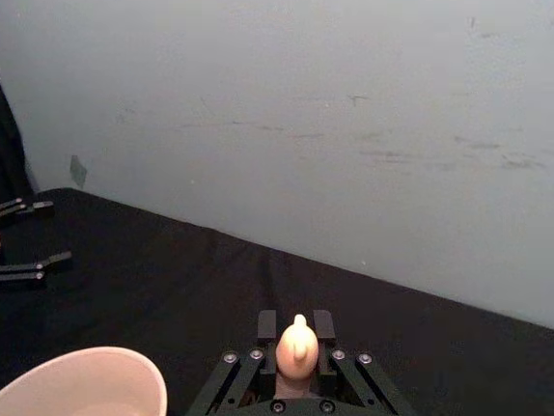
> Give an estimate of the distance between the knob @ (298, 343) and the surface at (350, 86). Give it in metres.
Around 0.324m.
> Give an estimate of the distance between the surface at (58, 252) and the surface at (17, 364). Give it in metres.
Around 0.230m.
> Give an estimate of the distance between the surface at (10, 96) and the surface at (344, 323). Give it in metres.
Around 0.857m.
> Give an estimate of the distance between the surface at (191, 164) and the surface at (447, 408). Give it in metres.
Around 0.450m.
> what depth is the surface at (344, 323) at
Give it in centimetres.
Around 40.2cm.
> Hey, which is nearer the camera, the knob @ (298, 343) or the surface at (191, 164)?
The knob @ (298, 343).
